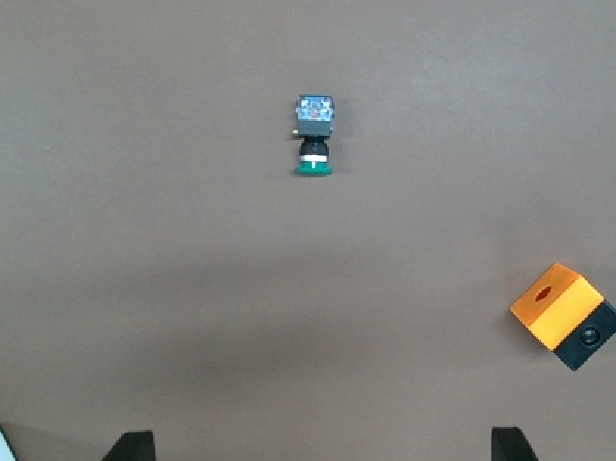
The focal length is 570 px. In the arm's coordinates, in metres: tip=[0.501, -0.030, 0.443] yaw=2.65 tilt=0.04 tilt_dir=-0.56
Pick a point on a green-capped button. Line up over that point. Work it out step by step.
Green-capped button: at (314, 142)
Where the gripper would land: (364, 237)
Offset right in the picture ~ -0.048 m
Offset up in the picture ~ 0.100 m
Picture right, in the arm's axes = (cos(yaw), sin(yaw)) = (cos(2.65), sin(2.65)) = (-0.882, 0.472)
Picture up, in the arm's axes = (-sin(yaw), cos(yaw)) = (-0.472, -0.882)
Move = offset right * picture right + offset up * picture up = -0.048 * (-0.882, 0.472) + 0.100 * (-0.472, -0.882) = (-0.005, -0.111) m
Target = tip + move = (0.501, -0.030) + (-0.005, -0.111) = (0.496, -0.141) m
Distance to move = sqrt((-0.005)**2 + (-0.111)**2) = 0.111 m
Lined up before the move (within 0.02 m)? 0.111 >= 0.02, so no
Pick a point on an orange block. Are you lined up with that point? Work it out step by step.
Orange block: at (565, 314)
Where the gripper would land: (364, 237)
Offset right in the picture ~ 0.191 m
Offset up in the picture ~ -0.066 m
Picture right, in the arm's axes = (cos(yaw), sin(yaw)) = (cos(2.65), sin(2.65)) = (-0.882, 0.472)
Picture up, in the arm's axes = (-sin(yaw), cos(yaw)) = (-0.472, -0.882)
Move = offset right * picture right + offset up * picture up = 0.191 * (-0.882, 0.472) + (-0.066) * (-0.472, -0.882) = (-0.137, 0.148) m
Target = tip + move = (0.501, -0.030) + (-0.137, 0.148) = (0.364, 0.118) m
Distance to move = sqrt((-0.137)**2 + 0.148**2) = 0.202 m
Lined up (within 0.02 m)? 0.202 >= 0.02, so no
